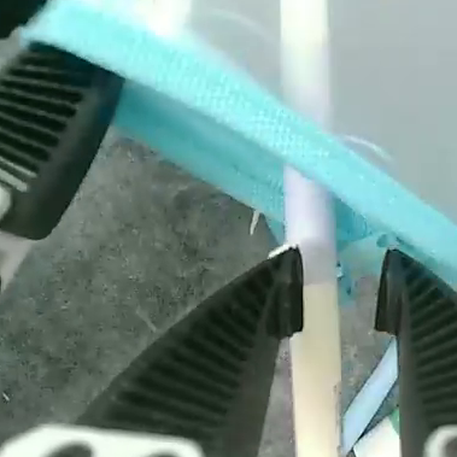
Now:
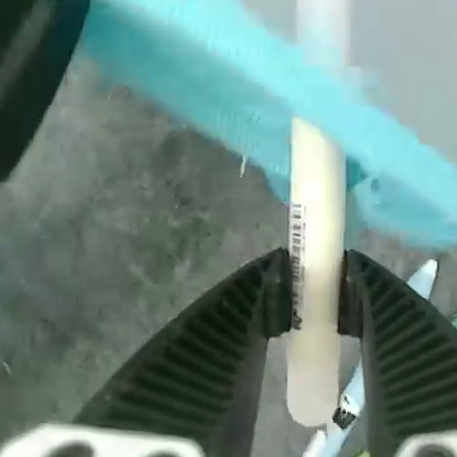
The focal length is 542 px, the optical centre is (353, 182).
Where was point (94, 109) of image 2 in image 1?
[114, 163]
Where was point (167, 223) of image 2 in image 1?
[173, 272]
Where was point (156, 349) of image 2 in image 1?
on the gripper
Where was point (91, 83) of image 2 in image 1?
[113, 140]
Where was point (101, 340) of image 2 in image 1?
[101, 380]
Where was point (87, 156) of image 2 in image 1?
[103, 206]
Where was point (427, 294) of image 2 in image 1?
hidden
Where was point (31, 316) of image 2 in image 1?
[36, 354]
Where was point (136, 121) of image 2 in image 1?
[153, 176]
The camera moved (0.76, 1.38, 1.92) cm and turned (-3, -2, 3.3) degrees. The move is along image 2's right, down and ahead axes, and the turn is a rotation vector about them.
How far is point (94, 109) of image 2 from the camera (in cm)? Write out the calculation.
In image 1: (114, 163)
Lens distortion: small
With the camera's turn undone = (114, 163) rotated by (3, 2, -3.3) degrees = (134, 148)
Shift in x = 134 − 94 = 40 px
Pixels from centre = 134 − 353 = -219 px
Depth = (focal length × move right − pixels from centre × move ahead) ÷ shift = (542 × 0.76 − (-219) × 1.92) ÷ 40 = (411.92 − (-420.48)) ÷ 40 = 832.4 ÷ 40 = 20.8 cm
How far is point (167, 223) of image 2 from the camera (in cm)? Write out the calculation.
In image 1: (173, 272)
Lens distortion: small
With the camera's turn undone = (173, 272) rotated by (3, 2, -3.3) degrees = (200, 252)
Shift in x = 200 − 167 = 33 px
Pixels from centre = 200 − 353 = -153 px
Depth = (focal length × move right − pixels from centre × move ahead) ÷ shift = (542 × 0.76 − (-153) × 1.92) ÷ 33 = (411.92 − (-293.76)) ÷ 33 = 705.68 ÷ 33 = 21.4 cm
